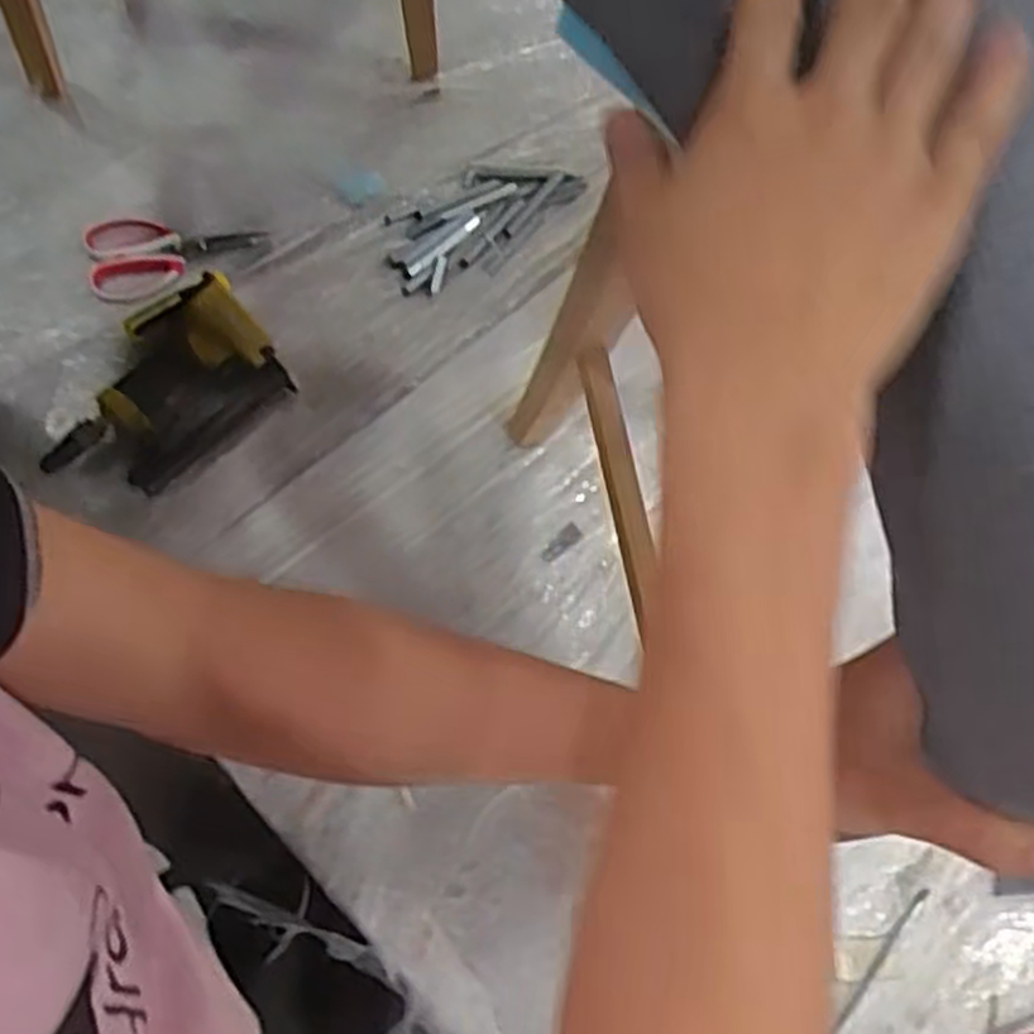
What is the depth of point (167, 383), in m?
0.932
